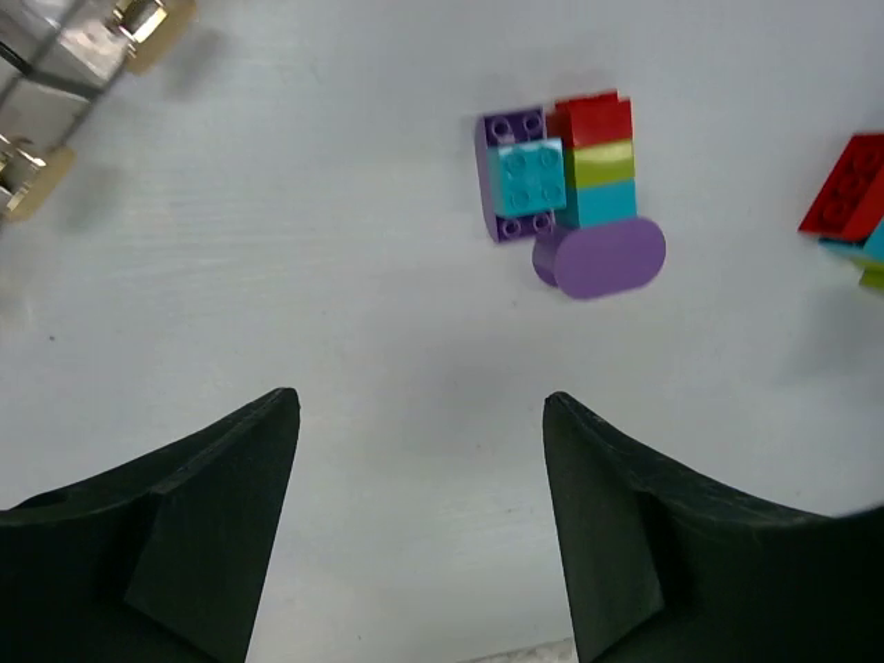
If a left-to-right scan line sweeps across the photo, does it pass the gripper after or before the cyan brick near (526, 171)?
before

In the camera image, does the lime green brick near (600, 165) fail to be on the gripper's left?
yes

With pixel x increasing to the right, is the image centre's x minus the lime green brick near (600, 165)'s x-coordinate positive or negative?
negative

